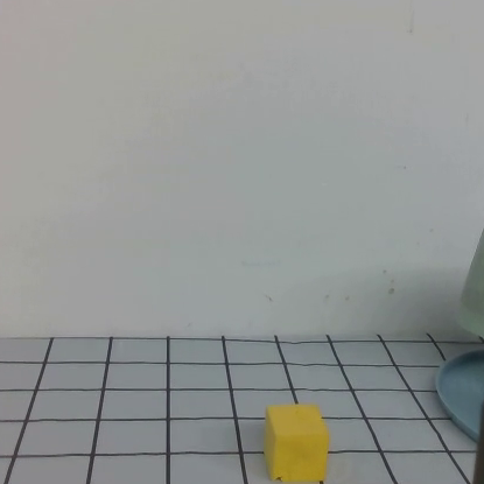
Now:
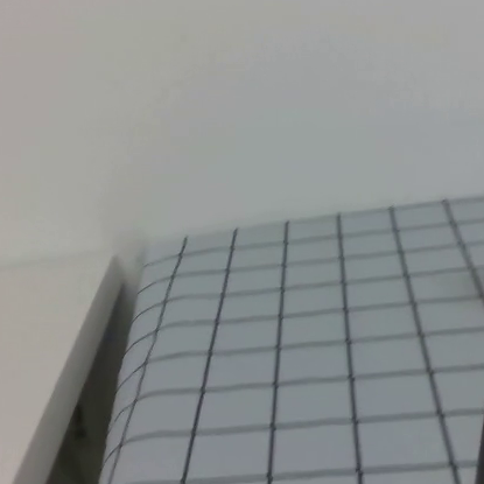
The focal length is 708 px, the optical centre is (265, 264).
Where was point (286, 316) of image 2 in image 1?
[21, 456]
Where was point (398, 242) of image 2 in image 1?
[167, 378]
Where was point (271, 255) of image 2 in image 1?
[23, 377]
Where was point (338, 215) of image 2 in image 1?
[111, 337]
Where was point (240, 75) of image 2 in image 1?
[22, 175]
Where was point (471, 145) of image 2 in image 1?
[255, 287]
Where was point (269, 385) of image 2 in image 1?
out of view
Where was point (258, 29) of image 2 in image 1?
[49, 133]
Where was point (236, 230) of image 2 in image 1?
out of view
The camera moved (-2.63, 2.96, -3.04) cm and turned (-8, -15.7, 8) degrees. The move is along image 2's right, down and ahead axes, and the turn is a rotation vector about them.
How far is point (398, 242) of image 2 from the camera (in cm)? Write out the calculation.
Match in image 1: (167, 378)
Lens distortion: small
With the camera's turn undone = (167, 378) rotated by (8, 15.7, -8) degrees = (372, 277)
Shift in y = 277 − 242 = 35 px
Pixels from centre = 277 − 264 = 13 px
Depth = (focal length × move down − pixels from centre × move ahead) / shift = (708 × 2.96 − 13 × (-3.04)) / 35 = (2095.68 − (-39.52)) / 35 = 2135.2 / 35 = 61.0 cm
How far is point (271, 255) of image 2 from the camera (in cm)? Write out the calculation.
Match in image 1: (23, 377)
Lens distortion: small
With the camera's turn undone = (23, 377) rotated by (8, 15.7, -8) degrees = (237, 291)
Shift in y = 291 − 255 = 36 px
Pixels from centre = 291 − 264 = 27 px
Depth = (focal length × move down − pixels from centre × move ahead) / shift = (708 × 2.96 − 27 × (-3.04)) / 36 = (2095.68 − (-82.08)) / 36 = 2177.76 / 36 = 60.5 cm
